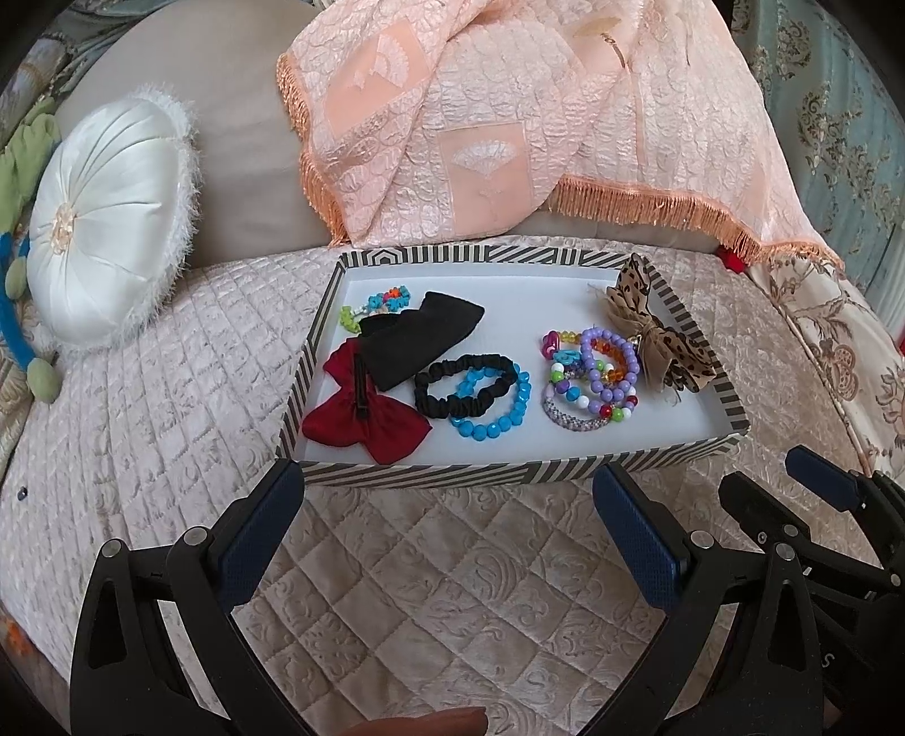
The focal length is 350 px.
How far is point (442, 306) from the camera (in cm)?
26.5
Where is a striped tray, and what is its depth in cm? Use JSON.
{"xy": [532, 290], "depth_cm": 33.1}
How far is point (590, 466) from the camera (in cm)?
18.7
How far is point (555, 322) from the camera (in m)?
0.30
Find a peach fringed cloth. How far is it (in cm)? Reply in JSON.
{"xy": [441, 118], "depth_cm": 32.4}
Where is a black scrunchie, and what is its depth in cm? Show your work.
Location: (457, 407)
Edges: (414, 387), (512, 385)
Size in the image = √((512 − 414)² + (387 − 385)²) = 98 px
Physical size ≈ 6.9 cm
Distance from the camera = focal length × physical size / size in the image = 350 × 6.9 / 98 = 24.6 cm
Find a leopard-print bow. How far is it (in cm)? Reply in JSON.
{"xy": [673, 361], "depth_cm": 22.2}
